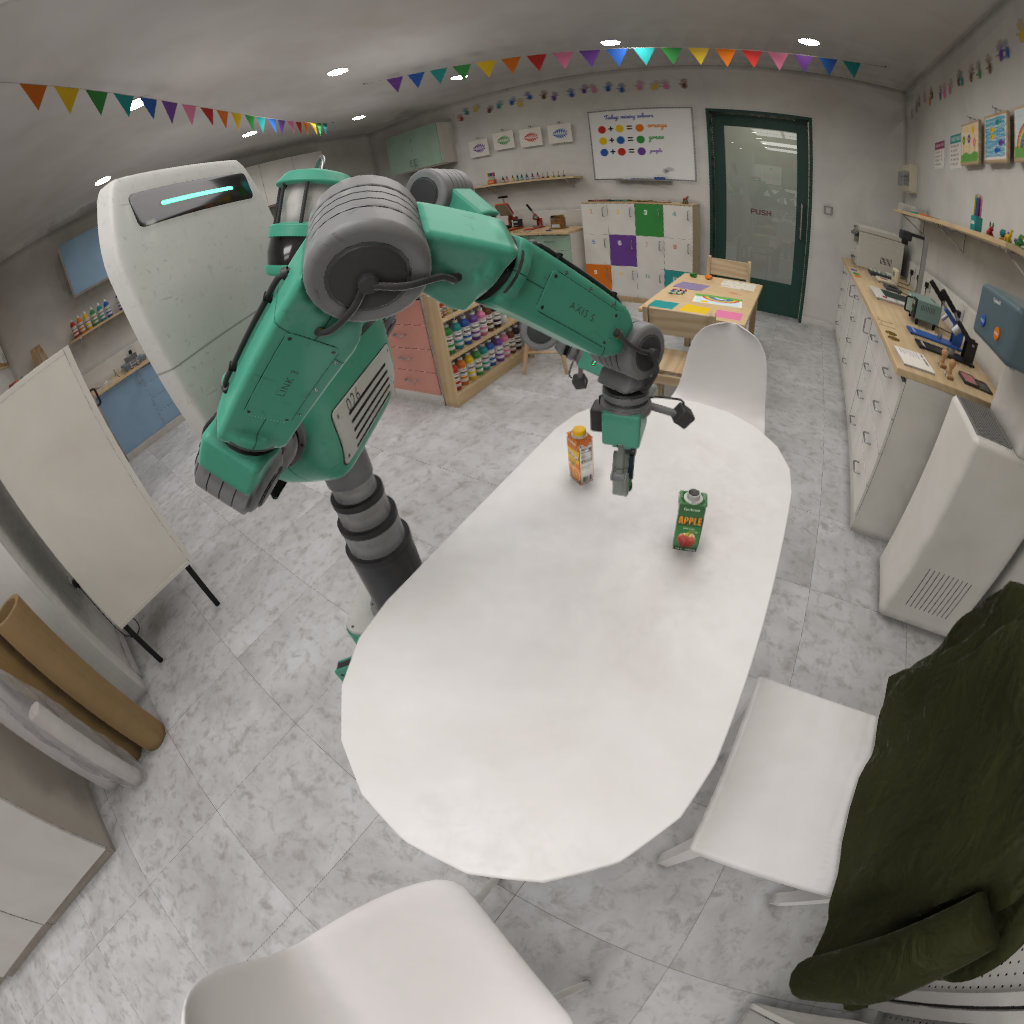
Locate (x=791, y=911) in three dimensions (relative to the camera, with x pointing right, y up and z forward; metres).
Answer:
(0.730, -1.043, 0.671)

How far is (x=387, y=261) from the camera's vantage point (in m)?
0.282

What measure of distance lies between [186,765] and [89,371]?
4.273 meters

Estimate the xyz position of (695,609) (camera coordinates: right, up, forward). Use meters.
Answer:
(0.287, -0.153, 0.652)

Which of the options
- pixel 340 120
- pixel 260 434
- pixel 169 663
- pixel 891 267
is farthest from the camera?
pixel 340 120

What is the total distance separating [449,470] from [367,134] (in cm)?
580.8

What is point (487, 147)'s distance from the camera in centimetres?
400.2

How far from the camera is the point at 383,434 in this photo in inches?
105.77

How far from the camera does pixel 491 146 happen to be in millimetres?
4002

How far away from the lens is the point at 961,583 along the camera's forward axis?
3.196 ft

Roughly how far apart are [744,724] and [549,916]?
0.712 m

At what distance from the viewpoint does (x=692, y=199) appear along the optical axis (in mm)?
3379

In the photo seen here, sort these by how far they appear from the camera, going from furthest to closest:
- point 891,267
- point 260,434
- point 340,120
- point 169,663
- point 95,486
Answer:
point 340,120, point 891,267, point 169,663, point 95,486, point 260,434

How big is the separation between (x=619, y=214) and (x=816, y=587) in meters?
3.843

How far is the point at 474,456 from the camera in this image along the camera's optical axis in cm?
235.7

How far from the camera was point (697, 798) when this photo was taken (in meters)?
0.994

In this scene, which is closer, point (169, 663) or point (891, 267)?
point (169, 663)

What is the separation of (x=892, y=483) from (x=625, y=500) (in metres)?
1.414

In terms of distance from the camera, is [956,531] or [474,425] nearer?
[956,531]

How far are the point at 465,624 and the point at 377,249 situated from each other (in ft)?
1.834

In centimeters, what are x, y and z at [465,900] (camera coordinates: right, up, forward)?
(-7.9, -66.0, 55.9)

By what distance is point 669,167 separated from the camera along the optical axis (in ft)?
10.694
